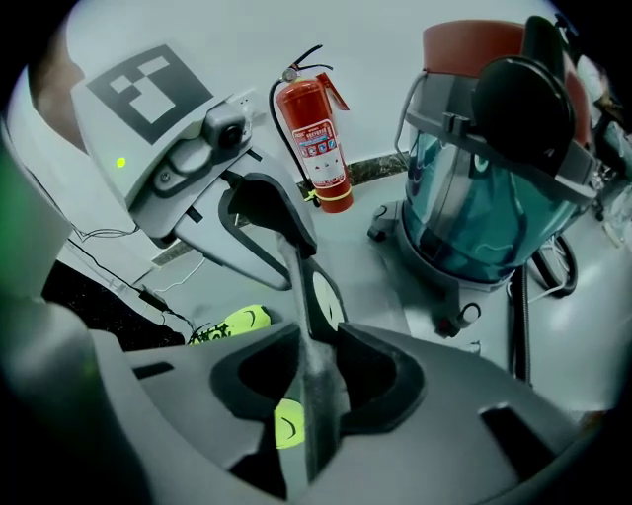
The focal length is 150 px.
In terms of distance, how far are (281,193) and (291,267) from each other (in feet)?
0.21

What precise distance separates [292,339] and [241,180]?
12.2 centimetres

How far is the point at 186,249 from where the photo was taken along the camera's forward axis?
73.9 cm

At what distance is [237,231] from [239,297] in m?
0.45

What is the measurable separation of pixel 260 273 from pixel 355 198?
0.53m

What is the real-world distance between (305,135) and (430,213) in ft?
1.12

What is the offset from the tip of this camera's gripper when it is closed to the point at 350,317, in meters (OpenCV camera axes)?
(0.086, 0.106, 0.221)

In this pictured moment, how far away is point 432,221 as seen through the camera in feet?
0.67

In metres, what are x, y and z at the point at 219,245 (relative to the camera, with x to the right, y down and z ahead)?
(-0.063, -0.003, 0.087)

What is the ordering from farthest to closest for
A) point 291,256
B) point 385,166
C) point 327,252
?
point 385,166 > point 327,252 > point 291,256

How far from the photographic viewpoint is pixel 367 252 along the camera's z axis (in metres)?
0.41

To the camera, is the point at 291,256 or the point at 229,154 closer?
the point at 229,154

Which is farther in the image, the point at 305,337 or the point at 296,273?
the point at 296,273

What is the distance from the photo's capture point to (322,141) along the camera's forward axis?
34.0 cm

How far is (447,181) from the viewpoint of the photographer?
14.0cm

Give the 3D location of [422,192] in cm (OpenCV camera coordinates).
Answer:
(16.9, -9.1, 20.0)

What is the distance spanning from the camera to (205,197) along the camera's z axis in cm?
8.2

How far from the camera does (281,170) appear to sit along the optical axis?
125 mm

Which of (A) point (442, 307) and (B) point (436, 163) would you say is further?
(A) point (442, 307)

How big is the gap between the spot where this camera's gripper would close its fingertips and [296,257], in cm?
5.2

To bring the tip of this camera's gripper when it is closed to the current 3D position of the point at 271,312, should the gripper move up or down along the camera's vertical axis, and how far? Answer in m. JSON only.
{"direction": "down", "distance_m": 0.126}

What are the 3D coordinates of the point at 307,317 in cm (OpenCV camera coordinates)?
(-0.7, 5.1, 10.6)

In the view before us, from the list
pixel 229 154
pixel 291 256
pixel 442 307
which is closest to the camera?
pixel 229 154

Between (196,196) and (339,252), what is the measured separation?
391 millimetres

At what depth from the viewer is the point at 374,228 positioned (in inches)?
15.11

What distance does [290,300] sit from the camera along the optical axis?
0.40 metres

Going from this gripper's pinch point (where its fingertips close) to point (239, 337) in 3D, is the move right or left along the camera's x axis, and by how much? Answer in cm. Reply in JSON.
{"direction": "left", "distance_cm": 3.7}
